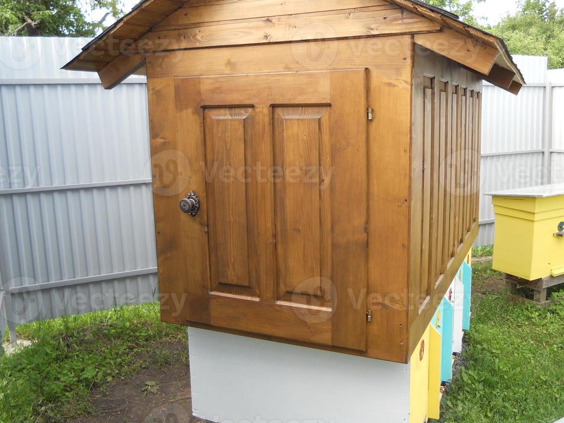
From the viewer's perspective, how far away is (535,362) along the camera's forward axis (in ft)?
15.4

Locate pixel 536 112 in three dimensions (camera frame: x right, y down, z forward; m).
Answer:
(4.47, -1.73, 8.43)

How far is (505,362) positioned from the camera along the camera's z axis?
4.64 m

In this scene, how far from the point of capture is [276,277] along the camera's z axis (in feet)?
9.26

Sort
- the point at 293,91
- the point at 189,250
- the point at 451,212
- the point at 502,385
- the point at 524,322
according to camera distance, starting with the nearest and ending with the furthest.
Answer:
the point at 293,91 < the point at 189,250 < the point at 451,212 < the point at 502,385 < the point at 524,322

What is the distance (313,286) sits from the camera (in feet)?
8.97

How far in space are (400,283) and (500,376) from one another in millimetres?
2654

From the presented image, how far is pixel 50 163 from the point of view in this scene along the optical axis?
5.81 meters

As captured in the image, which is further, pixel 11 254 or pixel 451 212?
pixel 11 254

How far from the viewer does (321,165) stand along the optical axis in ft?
8.57

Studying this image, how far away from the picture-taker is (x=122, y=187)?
20.4 ft

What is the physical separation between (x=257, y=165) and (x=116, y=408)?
112 inches

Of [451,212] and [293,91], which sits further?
[451,212]

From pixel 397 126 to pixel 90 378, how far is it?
387 centimetres

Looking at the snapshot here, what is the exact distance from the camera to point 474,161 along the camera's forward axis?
4.58m

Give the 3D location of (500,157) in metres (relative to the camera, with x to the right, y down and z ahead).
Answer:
(3.87, -0.96, 8.58)

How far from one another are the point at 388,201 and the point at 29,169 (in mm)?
4711

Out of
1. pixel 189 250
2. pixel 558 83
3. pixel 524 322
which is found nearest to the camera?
pixel 189 250

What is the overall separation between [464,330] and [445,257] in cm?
197

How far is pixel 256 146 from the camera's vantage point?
108 inches

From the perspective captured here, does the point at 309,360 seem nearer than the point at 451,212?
Yes

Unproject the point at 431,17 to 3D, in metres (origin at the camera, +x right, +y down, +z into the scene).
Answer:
(0.69, -0.90, 2.24)

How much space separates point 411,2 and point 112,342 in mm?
4676
